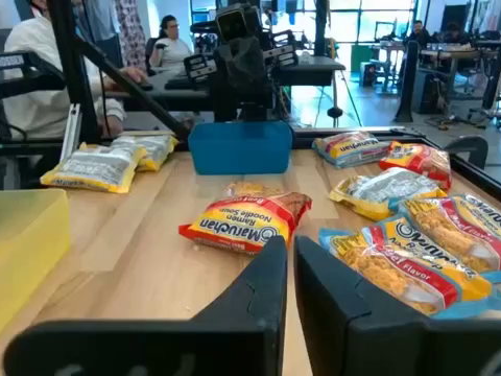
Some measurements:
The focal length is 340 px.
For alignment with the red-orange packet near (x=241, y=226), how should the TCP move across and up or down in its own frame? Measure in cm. 3.3 cm to the left and 11.3 cm down
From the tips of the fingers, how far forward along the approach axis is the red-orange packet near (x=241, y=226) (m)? 0.241 m
